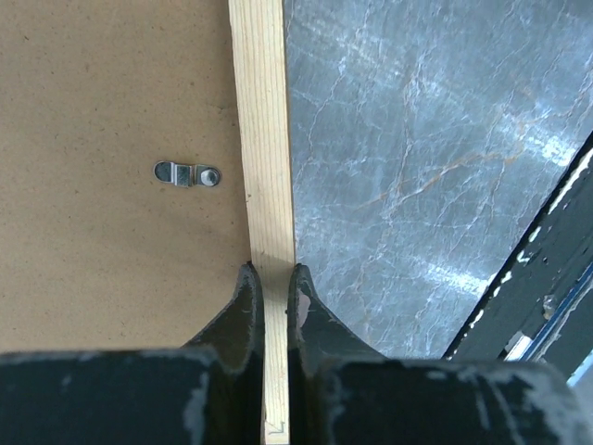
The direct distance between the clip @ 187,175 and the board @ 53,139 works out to two inches.
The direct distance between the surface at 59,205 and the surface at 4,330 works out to three inches.
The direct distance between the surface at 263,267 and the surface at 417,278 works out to six inches.
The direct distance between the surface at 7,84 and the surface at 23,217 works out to two inches.
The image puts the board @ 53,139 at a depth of five inches.
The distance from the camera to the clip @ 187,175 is six inches.
